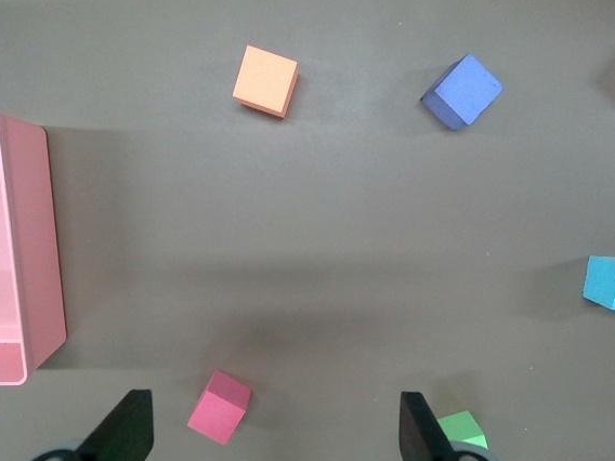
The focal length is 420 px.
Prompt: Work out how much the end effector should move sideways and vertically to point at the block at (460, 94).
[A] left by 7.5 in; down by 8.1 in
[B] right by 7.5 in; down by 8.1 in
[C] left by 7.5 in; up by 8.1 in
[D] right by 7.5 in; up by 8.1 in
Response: [D] right by 7.5 in; up by 8.1 in

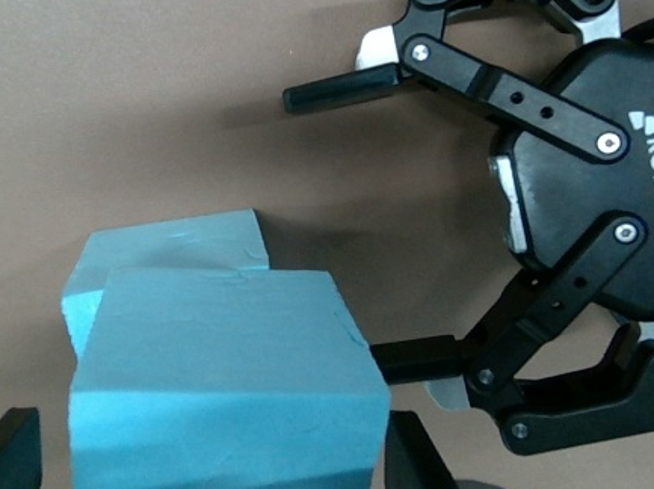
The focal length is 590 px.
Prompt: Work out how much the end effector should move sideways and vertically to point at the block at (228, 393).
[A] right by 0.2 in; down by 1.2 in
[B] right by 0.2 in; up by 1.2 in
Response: [B] right by 0.2 in; up by 1.2 in

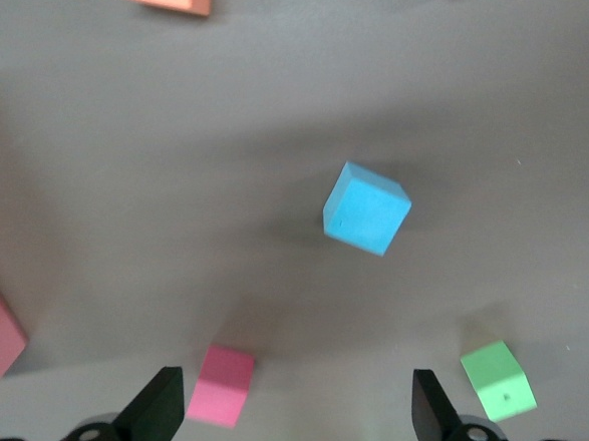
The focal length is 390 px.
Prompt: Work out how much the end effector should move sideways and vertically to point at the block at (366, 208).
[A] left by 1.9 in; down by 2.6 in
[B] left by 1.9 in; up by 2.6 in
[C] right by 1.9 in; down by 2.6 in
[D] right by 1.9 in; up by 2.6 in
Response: [D] right by 1.9 in; up by 2.6 in

